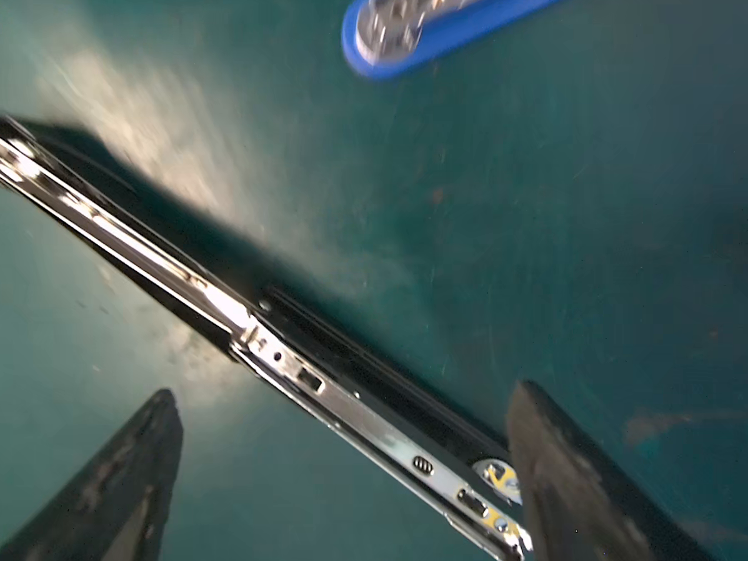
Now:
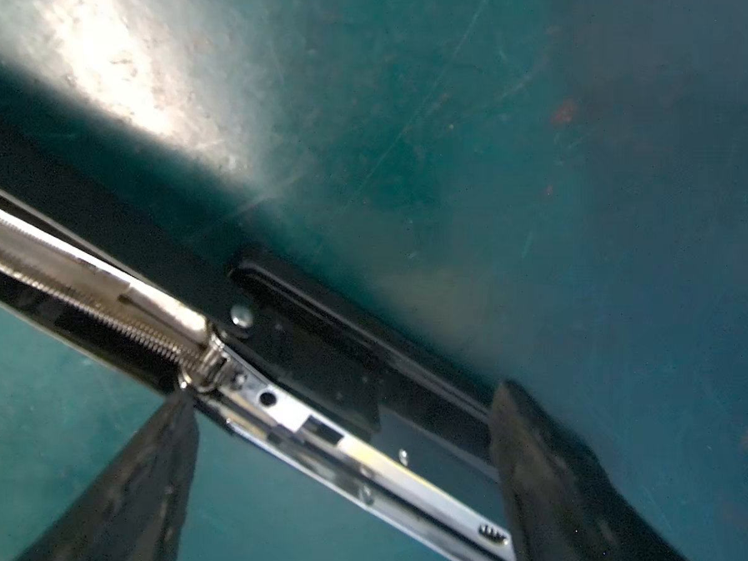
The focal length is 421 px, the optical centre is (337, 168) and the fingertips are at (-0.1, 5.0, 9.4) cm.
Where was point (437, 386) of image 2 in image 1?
[381, 367]
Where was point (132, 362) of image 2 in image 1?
[207, 328]
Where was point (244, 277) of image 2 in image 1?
[268, 294]
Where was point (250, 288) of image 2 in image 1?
[272, 299]
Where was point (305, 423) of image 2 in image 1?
[300, 373]
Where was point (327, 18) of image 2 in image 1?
[309, 155]
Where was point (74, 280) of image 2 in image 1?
[183, 282]
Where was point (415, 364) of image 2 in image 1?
[369, 353]
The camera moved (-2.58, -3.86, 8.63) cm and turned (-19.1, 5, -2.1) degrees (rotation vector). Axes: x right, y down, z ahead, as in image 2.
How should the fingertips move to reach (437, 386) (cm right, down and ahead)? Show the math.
In image 1: (381, 367)
Lens distortion: small
Corrected for the turn = (381, 367) rotated by (19.1, -5, 2.1) degrees = (337, 214)
Parallax in y = 214 - 386 = -172 px
Pixels from centre = 214 - 168 = 46 px
Depth = (focal length × move down - pixels from centre × move ahead) / parallax = (421 × (-3.86) - 46 × 8.63) / (-172) = (-1625.06 - 396.98) / (-172) = -2022.04 / (-172) = 11.8 cm
Right of the camera ≈ 2.8 cm
Down from the camera ≈ 5.7 cm
Offset = (right, down, depth) - fingertips = (2.8, 5.7, 11.8) - (-0.1, 5.0, 9.4) = (2.9, 0.7, 2.4) cm
Between the fingers? no
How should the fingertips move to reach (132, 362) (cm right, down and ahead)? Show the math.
In image 1: (207, 328)
Lens distortion: small
Corrected for the turn = (207, 328) rotated by (19.1, -5, 2.1) degrees = (172, 178)
Parallax in y = 178 - 362 = -184 px
Pixels from centre = 178 - 168 = 10 px
Depth = (focal length × move down - pixels from centre × move ahead) / parallax = (421 × (-3.86) - 10 × 8.63) / (-184) = (-1625.06 - 86.3) / (-184) = -1711.36 / (-184) = 9.3 cm
Right of the camera ≈ -4.6 cm
Down from the camera ≈ 4.1 cm
Offset = (right, down, depth) - fingertips = (-4.6, 4.1, 9.3) - (-0.1, 5.0, 9.4) = (-4.5, -0.9, -0.1) cm
Between the fingers? maybe
